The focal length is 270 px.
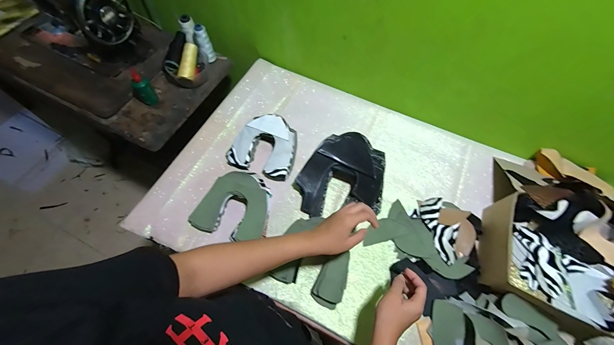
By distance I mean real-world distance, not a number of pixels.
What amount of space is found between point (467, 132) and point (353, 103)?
12.80 inches

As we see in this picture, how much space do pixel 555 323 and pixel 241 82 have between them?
0.927 metres

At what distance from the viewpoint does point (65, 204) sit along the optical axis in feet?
4.388

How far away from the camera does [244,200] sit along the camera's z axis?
611mm

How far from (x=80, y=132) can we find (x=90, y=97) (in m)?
0.919

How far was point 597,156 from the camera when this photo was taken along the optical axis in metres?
0.614

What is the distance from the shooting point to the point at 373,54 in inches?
27.28

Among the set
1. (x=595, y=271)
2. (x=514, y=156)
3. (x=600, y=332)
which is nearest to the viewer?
(x=600, y=332)

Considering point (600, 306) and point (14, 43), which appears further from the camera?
point (14, 43)

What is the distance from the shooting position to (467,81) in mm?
647

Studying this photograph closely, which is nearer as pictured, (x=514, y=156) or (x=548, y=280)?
(x=548, y=280)

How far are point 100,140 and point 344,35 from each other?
1421 millimetres

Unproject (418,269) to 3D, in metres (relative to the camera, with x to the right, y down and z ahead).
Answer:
(0.246, 0.215, 0.584)

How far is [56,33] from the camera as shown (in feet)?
2.765

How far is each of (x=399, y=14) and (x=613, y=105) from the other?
45.1 centimetres

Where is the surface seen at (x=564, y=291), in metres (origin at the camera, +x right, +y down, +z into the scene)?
(0.488, 0.226, 0.503)

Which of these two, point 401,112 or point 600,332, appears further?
point 401,112

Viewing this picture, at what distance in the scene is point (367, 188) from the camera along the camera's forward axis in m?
0.616

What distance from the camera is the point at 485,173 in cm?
70.0

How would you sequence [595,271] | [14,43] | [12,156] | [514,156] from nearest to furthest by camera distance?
[595,271] < [514,156] < [14,43] < [12,156]

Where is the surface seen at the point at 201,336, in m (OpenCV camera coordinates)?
(-0.081, 0.125, 0.203)

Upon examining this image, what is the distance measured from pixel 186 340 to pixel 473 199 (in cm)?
69.2

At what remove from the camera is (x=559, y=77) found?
53.8cm
